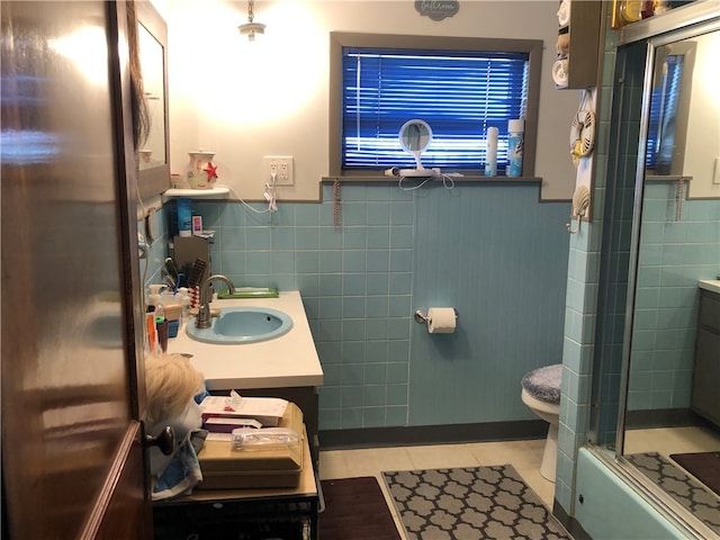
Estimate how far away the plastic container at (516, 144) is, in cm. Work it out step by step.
Opposite edges: (516, 119), (513, 177)
True size ≈ 27.5 cm
Apparent size = √((516 − 513)² + (177 − 119)²) = 58 px
Focal length ≈ 630 px
Distance from the camera = focal length × true size / apparent size = 630 × 27.5 / 58 = 298.7 cm
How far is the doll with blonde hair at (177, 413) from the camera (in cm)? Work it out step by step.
Opposite edges: (152, 352), (154, 480)
True size ≈ 29.0 cm
Apparent size = √((154 − 152)² + (480 − 352)²) = 128 px
Distance from the camera = focal length × true size / apparent size = 630 × 29.0 / 128 = 142.7 cm
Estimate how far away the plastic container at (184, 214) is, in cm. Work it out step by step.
Opposite edges: (184, 198), (184, 235)
True size ≈ 16.2 cm
Apparent size = 235 − 198 = 37 px
Distance from the camera = focal length × true size / apparent size = 630 × 16.2 / 37 = 275.8 cm
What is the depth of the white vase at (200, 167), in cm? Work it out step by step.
Opposite edges: (202, 150), (202, 188)
True size ≈ 16.4 cm
Apparent size = 188 − 150 = 38 px
Distance from the camera = focal length × true size / apparent size = 630 × 16.4 / 38 = 271.9 cm
